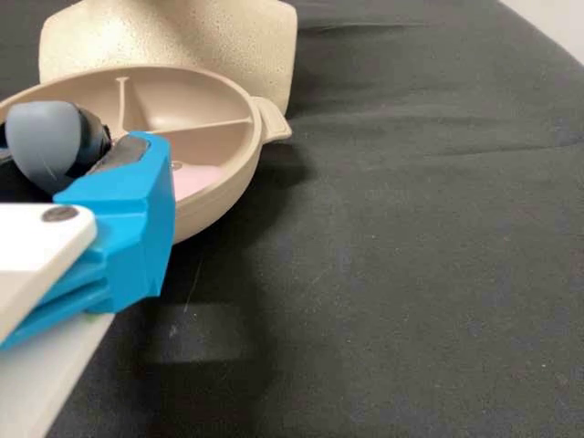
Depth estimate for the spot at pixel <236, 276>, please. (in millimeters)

Approximately 215 millimeters.

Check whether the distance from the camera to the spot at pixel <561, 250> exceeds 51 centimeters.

No.

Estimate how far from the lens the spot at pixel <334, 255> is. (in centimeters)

Approximately 22.5 centimeters.

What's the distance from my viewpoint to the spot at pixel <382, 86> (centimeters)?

Approximately 36.1 centimeters.

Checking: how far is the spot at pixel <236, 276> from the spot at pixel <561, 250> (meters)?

Approximately 0.184 meters.

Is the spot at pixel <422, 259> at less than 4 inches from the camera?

No.

